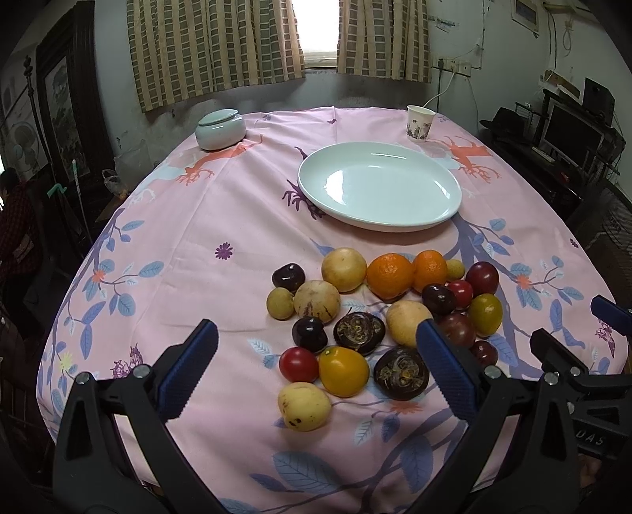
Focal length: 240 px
Query: Say the depth of pixel (188,218).
Result: It's roughly 34.7 cm from the lens.
Query: Is pixel (292,118) nearer the camera than pixel (369,398), or is it the reverse?
Result: Closer: pixel (369,398)
Query: Report the depth value at pixel (352,184).
Result: It's about 37.5 cm away.
Query: Is the fruits at (361,332) more than 30 cm from where the picture was taken? True or false?
Result: false
Query: Let me know the depth of pixel (148,261).
Result: It's 28.6 cm away.
Query: Which is further off, pixel (305,162) or pixel (309,284)?
Result: Pixel (305,162) is more distant.
Query: Give an estimate of the distance between pixel (148,261) and the fruits at (361,332).
Result: About 29.5 cm, straight-line.
